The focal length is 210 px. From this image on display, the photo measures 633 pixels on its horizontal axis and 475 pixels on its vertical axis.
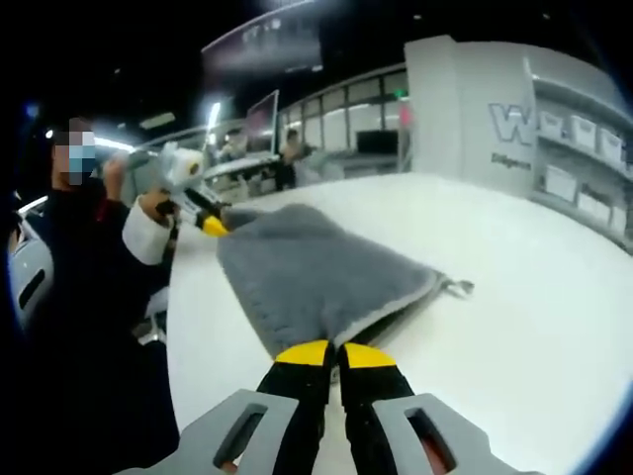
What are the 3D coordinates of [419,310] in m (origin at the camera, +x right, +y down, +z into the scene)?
(0.094, 0.067, 0.197)

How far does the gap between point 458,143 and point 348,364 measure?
9.095 feet

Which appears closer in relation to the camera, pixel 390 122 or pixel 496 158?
pixel 496 158

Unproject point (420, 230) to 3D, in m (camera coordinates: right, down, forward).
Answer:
(0.174, -0.030, 0.374)

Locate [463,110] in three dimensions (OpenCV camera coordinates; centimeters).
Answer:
(168.1, -170.2, 182.4)

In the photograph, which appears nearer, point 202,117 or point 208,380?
point 208,380

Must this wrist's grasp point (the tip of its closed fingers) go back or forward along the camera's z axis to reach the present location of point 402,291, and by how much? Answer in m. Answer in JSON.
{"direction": "forward", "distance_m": 0.041}

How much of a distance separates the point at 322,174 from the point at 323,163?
0.444 ft

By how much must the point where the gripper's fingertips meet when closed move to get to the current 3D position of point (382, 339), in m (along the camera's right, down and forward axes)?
(0.035, 0.027, 0.040)

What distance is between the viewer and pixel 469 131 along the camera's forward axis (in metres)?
1.899

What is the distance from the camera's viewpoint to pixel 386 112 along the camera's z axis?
10.865 ft

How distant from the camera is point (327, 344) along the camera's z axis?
0.364 feet

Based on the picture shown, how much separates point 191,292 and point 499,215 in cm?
72.1

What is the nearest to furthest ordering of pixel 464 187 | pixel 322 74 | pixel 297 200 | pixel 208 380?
pixel 208 380, pixel 297 200, pixel 464 187, pixel 322 74

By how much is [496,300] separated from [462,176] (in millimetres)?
2723

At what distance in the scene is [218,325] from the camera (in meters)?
0.188

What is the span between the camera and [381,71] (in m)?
2.847

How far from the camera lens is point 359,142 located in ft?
12.037

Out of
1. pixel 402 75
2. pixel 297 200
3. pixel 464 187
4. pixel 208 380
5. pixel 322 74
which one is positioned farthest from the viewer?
pixel 322 74

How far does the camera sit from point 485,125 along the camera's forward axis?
1694 mm

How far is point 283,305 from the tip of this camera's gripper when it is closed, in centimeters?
7.4

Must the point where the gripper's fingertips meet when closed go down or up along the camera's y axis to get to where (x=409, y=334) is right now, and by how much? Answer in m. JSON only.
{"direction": "down", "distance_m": 0.026}

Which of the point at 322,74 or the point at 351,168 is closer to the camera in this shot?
the point at 351,168

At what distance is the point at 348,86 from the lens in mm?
3665

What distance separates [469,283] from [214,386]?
29.1cm

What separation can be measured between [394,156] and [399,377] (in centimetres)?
305.6

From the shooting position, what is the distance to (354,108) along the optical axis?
3.829m
